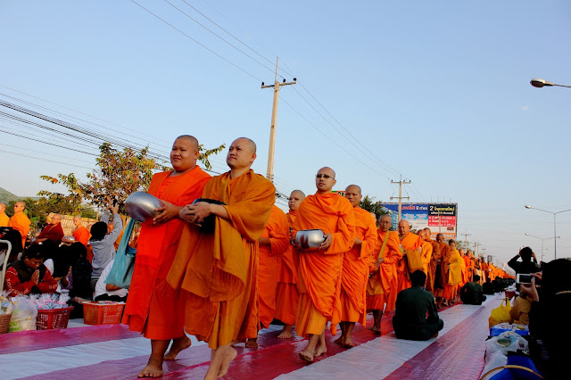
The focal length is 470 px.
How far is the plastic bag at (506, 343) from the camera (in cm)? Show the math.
Endpoints: (485, 350), (528, 342)
True size ~ 31.8 cm
Apparent size = sqrt((528 - 485)**2 + (350 - 342)**2) = 44 px
Distance from the camera = focal length * true size / apparent size = 470 * 31.8 / 44 = 339.7 cm
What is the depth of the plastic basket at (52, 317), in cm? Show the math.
Endpoints: (36, 319), (69, 317)
True size ~ 35.1 cm
Apparent size = sqrt((69 - 36)**2 + (319 - 317)**2) = 33 px
Distance from the camera = focal length * true size / apparent size = 470 * 35.1 / 33 = 499.9 cm
